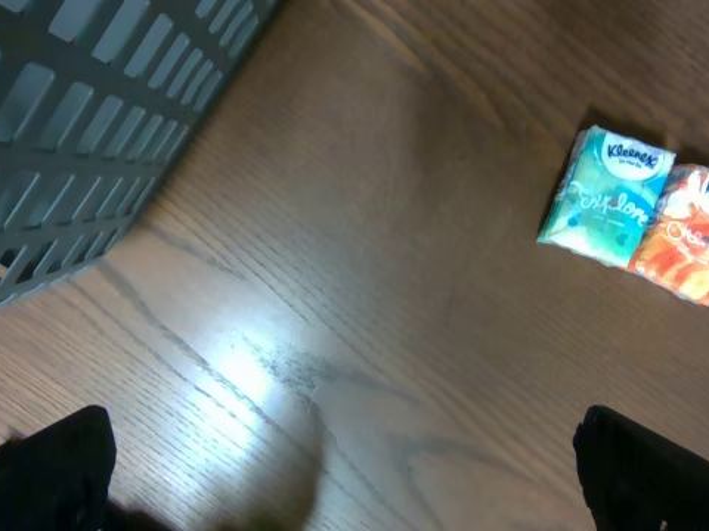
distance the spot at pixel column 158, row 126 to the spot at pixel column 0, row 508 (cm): 22.5
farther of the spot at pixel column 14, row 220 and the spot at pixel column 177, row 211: spot at pixel column 177, row 211
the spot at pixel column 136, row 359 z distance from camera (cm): 33.8
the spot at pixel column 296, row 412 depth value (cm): 33.8
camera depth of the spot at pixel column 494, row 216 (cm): 32.0
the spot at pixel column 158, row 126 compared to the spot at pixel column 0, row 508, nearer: spot at pixel column 0, row 508
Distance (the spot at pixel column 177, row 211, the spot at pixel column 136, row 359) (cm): 11.1
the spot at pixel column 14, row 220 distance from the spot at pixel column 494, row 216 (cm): 26.5
